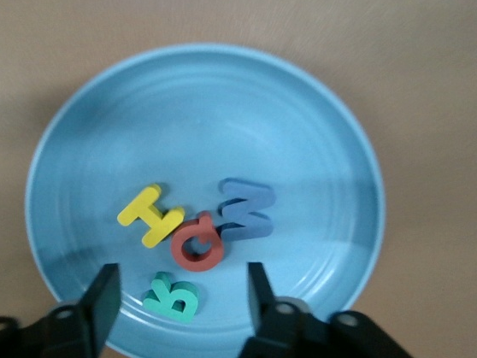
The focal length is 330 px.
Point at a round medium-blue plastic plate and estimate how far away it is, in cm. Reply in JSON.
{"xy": [183, 119], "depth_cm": 18.6}
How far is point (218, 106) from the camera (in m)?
0.183
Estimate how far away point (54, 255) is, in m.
0.195
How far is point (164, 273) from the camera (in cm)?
21.0
